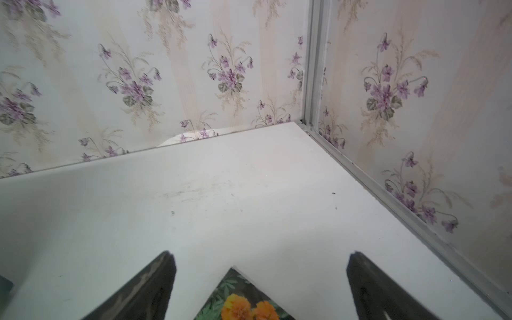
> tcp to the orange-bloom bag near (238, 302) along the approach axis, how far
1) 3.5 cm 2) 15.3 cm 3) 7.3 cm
1
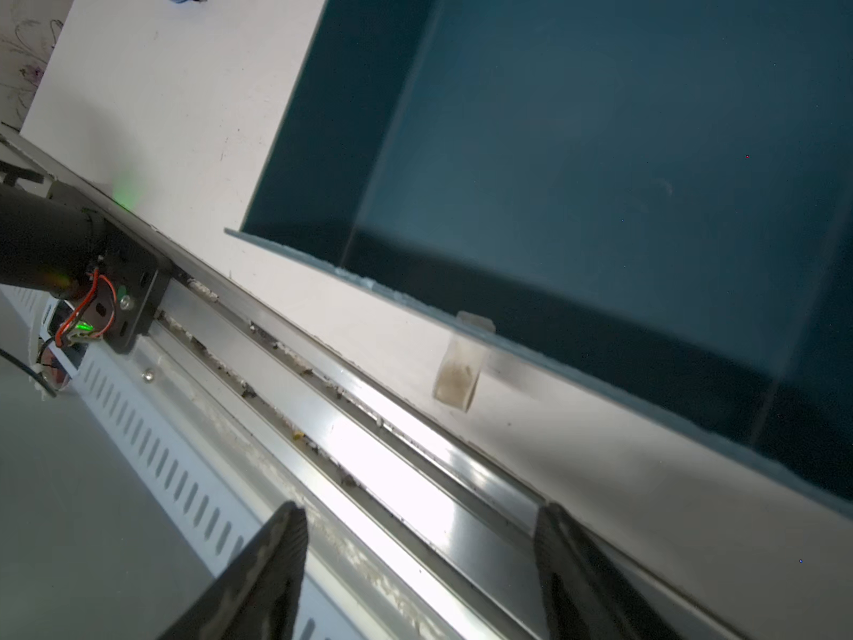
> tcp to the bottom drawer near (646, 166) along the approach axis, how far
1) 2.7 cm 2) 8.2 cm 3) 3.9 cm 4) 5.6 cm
2
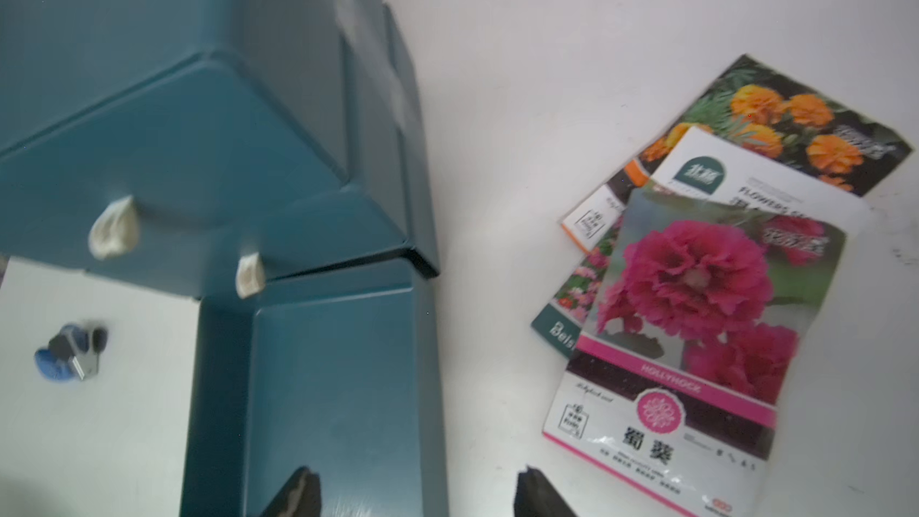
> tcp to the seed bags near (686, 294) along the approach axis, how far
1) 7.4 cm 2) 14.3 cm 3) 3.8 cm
2
